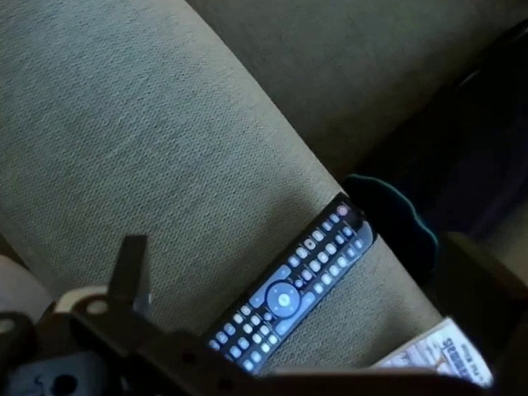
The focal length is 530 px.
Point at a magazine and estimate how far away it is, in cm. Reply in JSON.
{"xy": [442, 353], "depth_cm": 42.5}
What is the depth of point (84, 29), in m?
0.436
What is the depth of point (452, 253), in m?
0.149
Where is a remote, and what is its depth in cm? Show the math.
Location: (284, 299)
Opposite edges: (269, 263), (314, 306)
Apparent size = sqrt((314 - 269)**2 + (306 - 263)**2) = 62 px
Real size ~ 4.7 cm
Depth = focal length * real size / apparent size = 530 * 4.7 / 62 = 40.2 cm
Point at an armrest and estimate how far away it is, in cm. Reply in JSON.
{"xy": [110, 115], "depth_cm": 42.7}
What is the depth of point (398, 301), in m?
0.463
